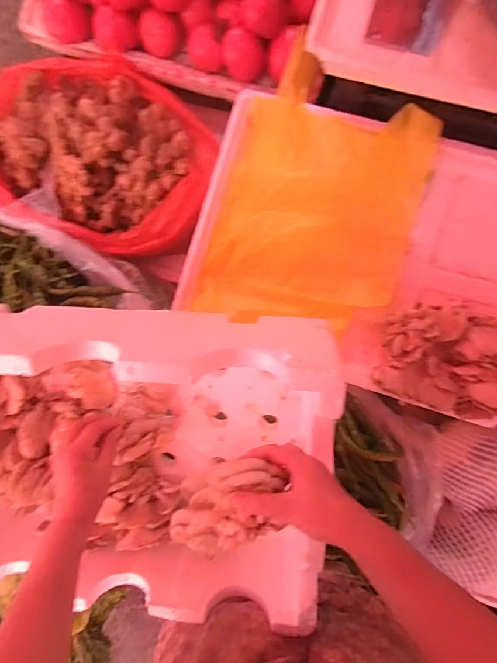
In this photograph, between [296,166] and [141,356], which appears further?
[296,166]

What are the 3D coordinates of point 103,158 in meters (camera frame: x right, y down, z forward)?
(-0.271, -0.324, 0.714)

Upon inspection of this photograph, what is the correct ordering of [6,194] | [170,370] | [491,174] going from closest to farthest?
[170,370] → [491,174] → [6,194]

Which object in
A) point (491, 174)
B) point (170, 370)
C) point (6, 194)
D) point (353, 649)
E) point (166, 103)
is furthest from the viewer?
point (6, 194)

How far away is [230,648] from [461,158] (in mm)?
824

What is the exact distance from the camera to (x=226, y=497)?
0.397 m

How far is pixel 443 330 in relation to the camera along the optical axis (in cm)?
61.4

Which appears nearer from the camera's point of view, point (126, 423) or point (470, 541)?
point (126, 423)

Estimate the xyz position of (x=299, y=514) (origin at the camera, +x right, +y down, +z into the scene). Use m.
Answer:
(0.050, 0.178, 0.373)

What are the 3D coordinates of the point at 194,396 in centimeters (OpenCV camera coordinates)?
(-8.1, 9.7, 57.3)

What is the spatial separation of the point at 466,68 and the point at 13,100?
2.669 ft

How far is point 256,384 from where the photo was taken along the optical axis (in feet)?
1.839

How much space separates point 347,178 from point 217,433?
1.632 feet

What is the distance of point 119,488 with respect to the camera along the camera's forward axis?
55.7 centimetres

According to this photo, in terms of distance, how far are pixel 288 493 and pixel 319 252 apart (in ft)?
1.537

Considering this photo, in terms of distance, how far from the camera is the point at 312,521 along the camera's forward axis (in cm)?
36.5

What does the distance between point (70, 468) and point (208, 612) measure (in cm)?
31.4

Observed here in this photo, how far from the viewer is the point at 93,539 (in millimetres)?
598

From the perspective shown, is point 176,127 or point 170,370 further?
point 176,127

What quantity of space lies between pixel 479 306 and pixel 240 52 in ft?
2.005

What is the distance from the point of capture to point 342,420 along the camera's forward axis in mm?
665

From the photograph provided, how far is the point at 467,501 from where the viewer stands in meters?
0.680

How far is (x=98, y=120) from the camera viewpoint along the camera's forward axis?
2.301ft
